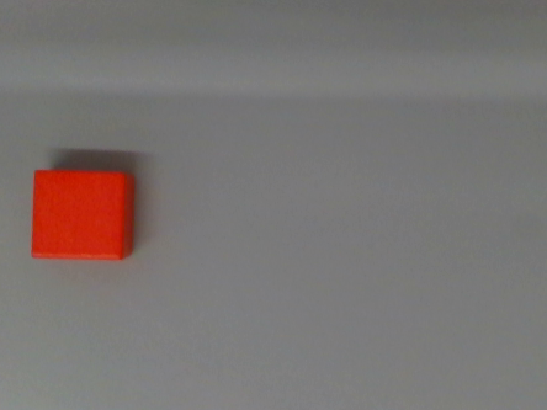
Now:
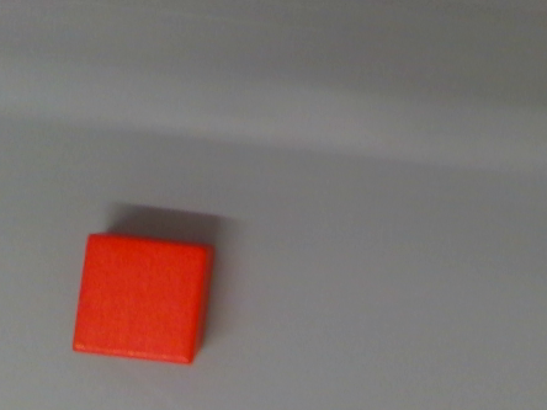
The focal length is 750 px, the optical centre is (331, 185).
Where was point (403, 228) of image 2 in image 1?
[276, 148]
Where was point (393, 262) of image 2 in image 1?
[271, 174]
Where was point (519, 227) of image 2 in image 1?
[362, 139]
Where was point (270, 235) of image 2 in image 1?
[176, 163]
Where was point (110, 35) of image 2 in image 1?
[37, 21]
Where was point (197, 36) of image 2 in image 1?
[105, 16]
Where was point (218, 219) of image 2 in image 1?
[136, 154]
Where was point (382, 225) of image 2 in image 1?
[261, 148]
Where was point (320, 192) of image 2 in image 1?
[211, 127]
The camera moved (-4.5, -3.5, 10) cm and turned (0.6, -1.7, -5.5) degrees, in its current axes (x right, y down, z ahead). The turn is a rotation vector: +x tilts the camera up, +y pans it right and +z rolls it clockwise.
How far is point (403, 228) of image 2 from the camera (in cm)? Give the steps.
Same point in image 1: (276, 148)
Lens distortion: small
With the camera's turn undone = (276, 148) rotated by (-0.6, 1.7, 5.5) degrees = (302, 152)
Shift in x = 302 - 403 = -101 px
Pixels from centre = 302 - 331 = -29 px
Depth = (focal length * move right - pixels from centre * move ahead) / shift = (750 * (-4.5) - (-29) * 10) / (-101) = (-3375 - (-290)) / (-101) = -3085 / (-101) = 30.5 cm
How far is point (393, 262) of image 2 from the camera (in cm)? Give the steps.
Same point in image 1: (271, 174)
Lens distortion: small
With the camera's turn undone = (271, 174) rotated by (-0.6, 1.7, 5.5) degrees = (294, 177)
Shift in x = 294 - 393 = -99 px
Pixels from centre = 294 - 331 = -37 px
Depth = (focal length * move right - pixels from centre * move ahead) / shift = (750 * (-4.5) - (-37) * 10) / (-99) = (-3375 - (-370)) / (-99) = -3005 / (-99) = 30.4 cm
